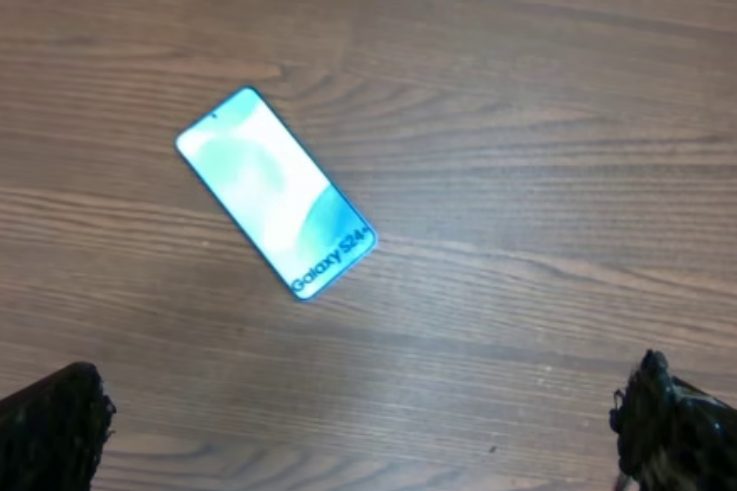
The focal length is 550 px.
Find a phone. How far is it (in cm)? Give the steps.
Pixel: (302, 225)
Edge pixels: (209, 112), (343, 273)
Size in the image = √((343 - 209)² + (273 - 112)²) = 209 px
True size ≈ 15.7 cm
Depth = focal length × true size / size in the image = 550 × 15.7 / 209 = 41.3 cm
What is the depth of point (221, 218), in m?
0.411
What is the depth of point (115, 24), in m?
0.428
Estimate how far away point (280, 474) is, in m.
0.387
